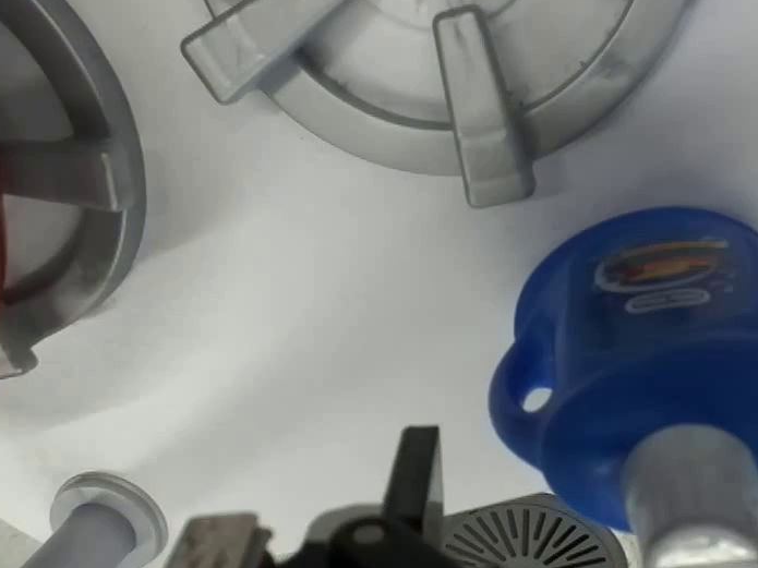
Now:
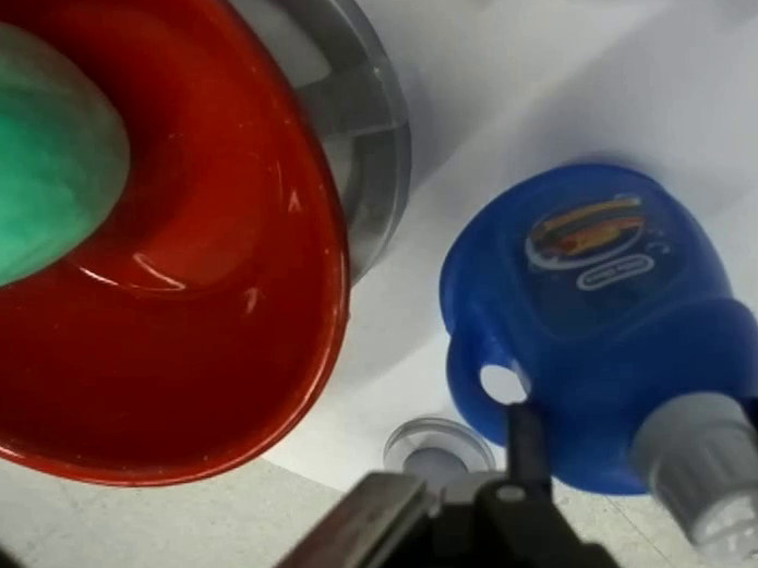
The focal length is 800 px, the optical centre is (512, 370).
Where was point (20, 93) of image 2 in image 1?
out of view
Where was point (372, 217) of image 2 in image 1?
[85, 277]
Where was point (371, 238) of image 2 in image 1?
[81, 294]
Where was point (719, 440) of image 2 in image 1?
moved
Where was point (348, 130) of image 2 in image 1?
[63, 199]
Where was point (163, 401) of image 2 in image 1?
out of view
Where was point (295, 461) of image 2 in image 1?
out of view
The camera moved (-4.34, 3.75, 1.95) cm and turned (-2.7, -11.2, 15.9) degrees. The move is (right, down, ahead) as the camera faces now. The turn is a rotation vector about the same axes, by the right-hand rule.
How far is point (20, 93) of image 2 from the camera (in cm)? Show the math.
Match in image 1: out of view, so can't triangulate
Depth by eye ≈ 19.5 cm
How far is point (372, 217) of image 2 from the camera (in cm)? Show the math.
Match in image 1: (85, 277)
Lens distortion: small
Without the rotation = (85, 277) rotated by (2.7, 11.2, -15.9) degrees = (253, 339)
Parallax in y = 339 - 217 = 122 px
Pixels from centre = 339 - 370 = -31 px
Depth = (focal length · move down - pixels from centre · move ahead) / parallax = (800 · 3.75 - (-31) · 1.95) / 122 = (3000 - (-60.45)) / 122 = 3060.45 / 122 = 25.1 cm
